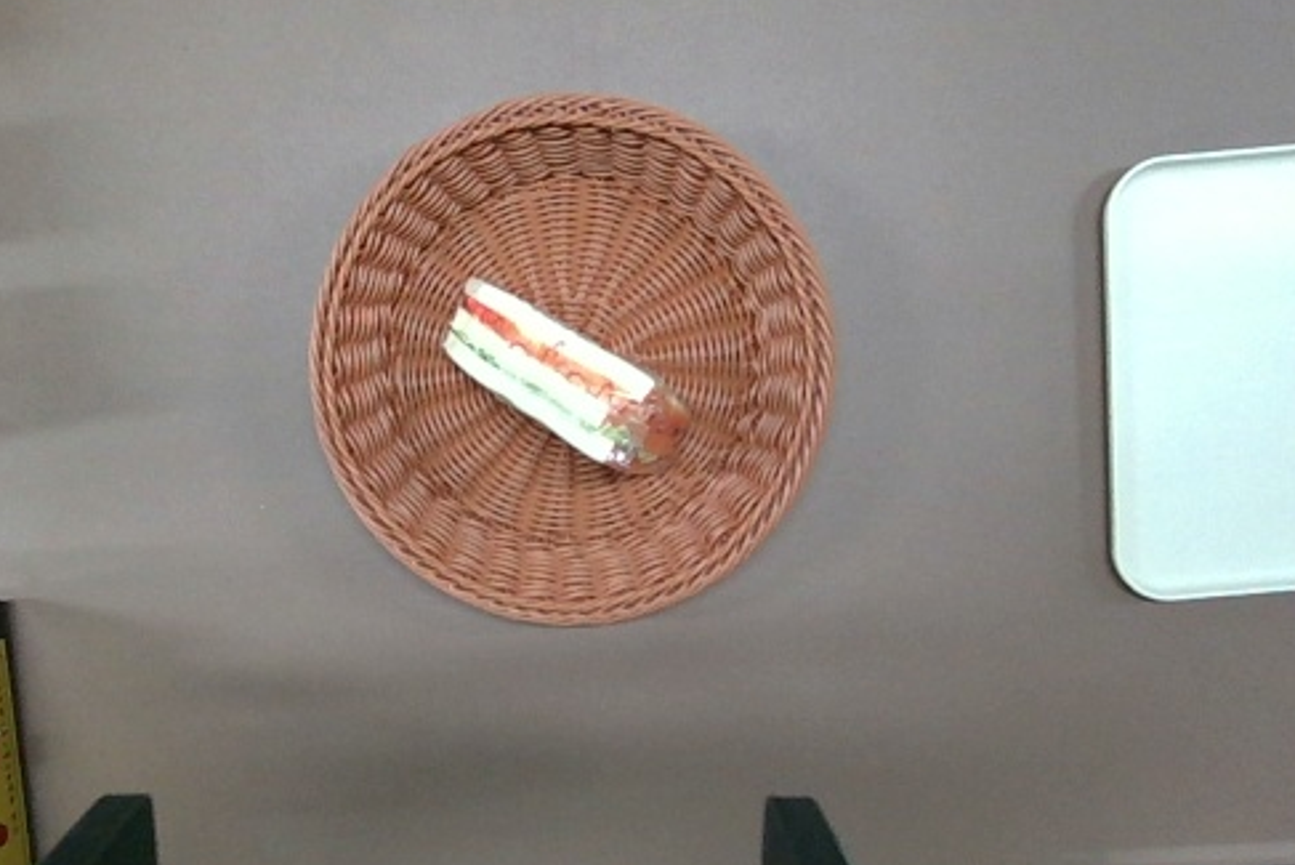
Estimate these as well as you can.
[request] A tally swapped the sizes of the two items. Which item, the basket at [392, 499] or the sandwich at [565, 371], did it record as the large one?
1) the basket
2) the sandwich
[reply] 2
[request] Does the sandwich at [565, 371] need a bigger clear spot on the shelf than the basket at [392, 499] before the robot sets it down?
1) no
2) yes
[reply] 1
